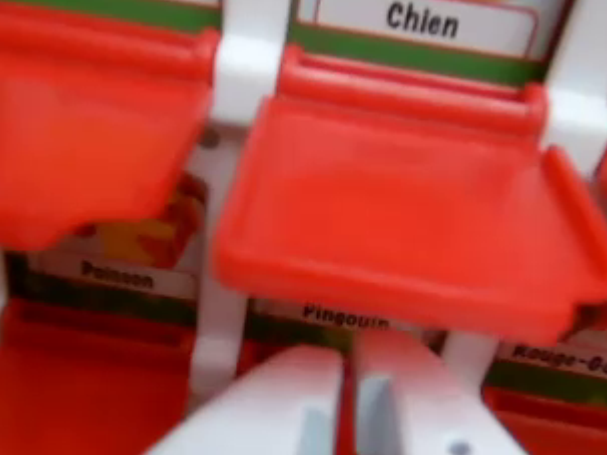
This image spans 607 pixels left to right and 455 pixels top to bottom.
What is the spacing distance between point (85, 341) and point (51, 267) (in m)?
0.012

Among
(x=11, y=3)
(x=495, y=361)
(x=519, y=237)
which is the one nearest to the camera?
(x=519, y=237)

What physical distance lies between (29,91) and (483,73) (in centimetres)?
4.4

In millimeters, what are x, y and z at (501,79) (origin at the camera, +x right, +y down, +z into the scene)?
(20, -15, 72)

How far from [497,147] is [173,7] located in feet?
0.115

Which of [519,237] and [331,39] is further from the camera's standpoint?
[331,39]

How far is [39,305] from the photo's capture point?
9.1 centimetres

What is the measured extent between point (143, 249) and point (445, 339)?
0.040m

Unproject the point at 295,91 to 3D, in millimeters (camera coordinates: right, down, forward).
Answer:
(-1, -13, 66)

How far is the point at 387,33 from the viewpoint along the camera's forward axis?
2.79 inches

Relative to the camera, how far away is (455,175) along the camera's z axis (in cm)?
5.7

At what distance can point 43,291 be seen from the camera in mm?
94

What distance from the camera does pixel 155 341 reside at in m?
0.091

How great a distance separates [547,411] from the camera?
9.2 centimetres

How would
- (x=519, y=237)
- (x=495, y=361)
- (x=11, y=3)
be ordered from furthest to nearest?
(x=495, y=361)
(x=11, y=3)
(x=519, y=237)

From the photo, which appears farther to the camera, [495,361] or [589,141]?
[495,361]

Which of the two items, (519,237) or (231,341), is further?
(231,341)

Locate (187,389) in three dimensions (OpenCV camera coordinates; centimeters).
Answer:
(-1.5, 2.1, 8.6)

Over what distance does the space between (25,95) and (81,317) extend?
0.135 feet

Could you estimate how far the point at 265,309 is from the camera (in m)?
0.091

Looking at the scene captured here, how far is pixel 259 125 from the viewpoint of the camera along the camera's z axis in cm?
6.0

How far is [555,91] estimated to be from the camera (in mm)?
67
